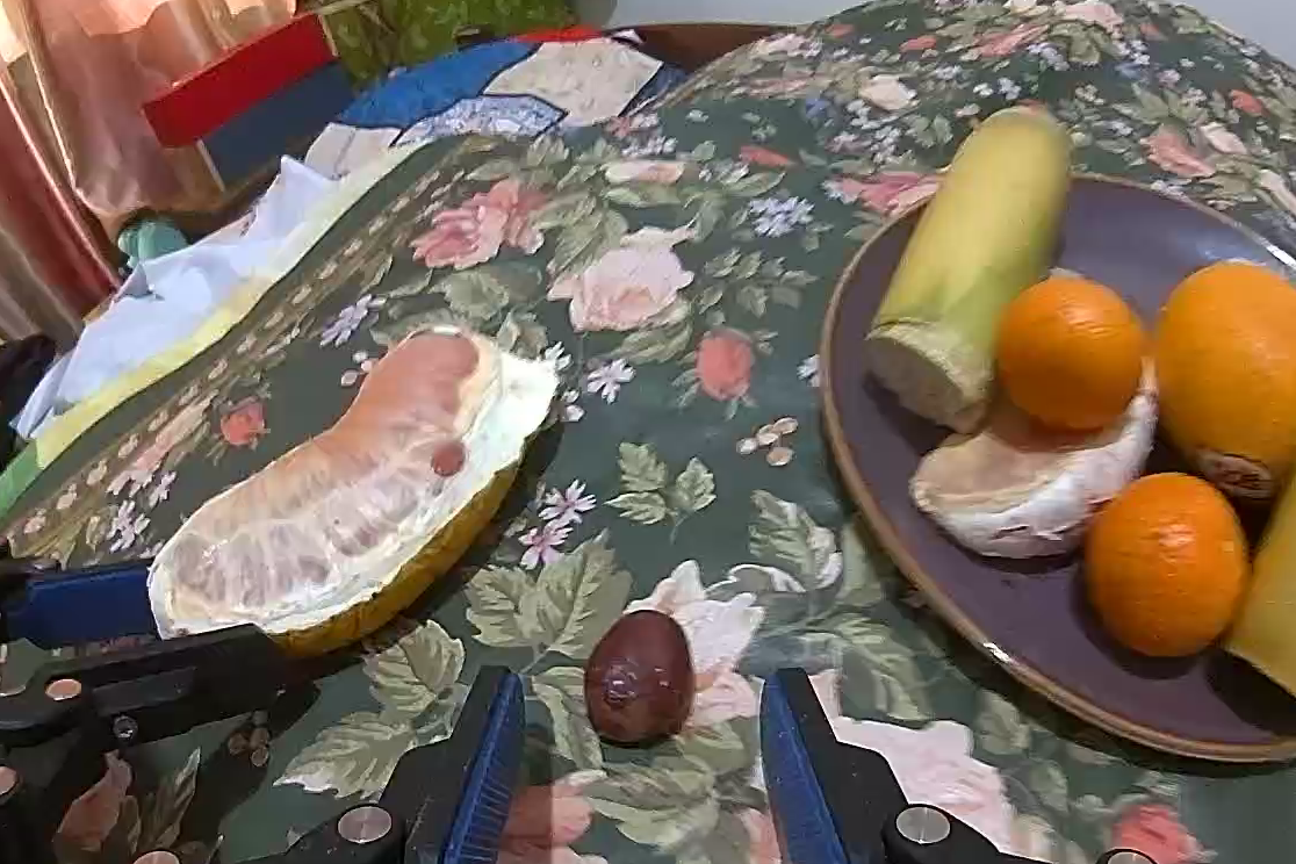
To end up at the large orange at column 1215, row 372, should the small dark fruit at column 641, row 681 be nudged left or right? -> right
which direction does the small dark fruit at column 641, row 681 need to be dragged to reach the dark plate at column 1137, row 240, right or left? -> right
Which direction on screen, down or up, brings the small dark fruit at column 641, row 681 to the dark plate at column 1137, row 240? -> up
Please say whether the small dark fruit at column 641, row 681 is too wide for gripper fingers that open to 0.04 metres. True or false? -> False.
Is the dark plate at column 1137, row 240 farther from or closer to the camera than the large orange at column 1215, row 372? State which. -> farther
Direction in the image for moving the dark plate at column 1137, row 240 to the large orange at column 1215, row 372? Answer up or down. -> down
